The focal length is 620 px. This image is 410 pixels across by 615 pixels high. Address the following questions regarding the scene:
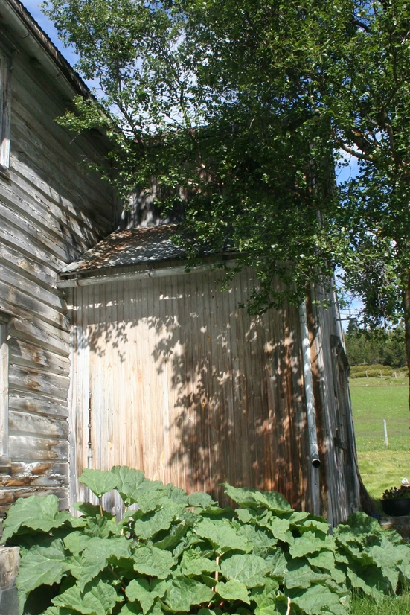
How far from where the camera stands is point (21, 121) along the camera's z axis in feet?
24.6

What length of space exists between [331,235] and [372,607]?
3.36m

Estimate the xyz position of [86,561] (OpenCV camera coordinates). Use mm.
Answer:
(-886, 1898, 4603)

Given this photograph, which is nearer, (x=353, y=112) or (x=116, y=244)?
(x=353, y=112)

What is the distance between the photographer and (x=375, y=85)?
20.9 ft

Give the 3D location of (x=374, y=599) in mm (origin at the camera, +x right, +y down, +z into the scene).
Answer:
(1404, 2417, 5098)

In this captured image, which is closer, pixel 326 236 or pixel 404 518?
pixel 326 236

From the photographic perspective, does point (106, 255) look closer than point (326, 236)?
No

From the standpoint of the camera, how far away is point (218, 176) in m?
7.95

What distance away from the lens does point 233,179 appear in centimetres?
784

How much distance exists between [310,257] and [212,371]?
1.96m

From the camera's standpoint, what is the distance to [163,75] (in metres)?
8.33

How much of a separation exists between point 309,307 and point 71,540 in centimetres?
384

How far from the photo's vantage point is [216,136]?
8.05 m

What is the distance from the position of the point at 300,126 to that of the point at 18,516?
15.8ft

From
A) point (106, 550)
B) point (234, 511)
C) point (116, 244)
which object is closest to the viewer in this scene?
point (106, 550)

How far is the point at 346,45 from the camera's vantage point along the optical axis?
618cm

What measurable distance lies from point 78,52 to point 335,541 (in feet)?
23.8

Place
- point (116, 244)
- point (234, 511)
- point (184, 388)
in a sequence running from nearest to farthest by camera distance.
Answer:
point (234, 511) → point (184, 388) → point (116, 244)

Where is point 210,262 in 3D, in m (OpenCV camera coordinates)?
(0.06, -0.54, 7.54)

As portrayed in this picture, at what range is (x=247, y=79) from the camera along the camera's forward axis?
7.00m

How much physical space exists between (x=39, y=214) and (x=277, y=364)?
3.42 m

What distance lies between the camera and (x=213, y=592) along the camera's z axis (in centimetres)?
449
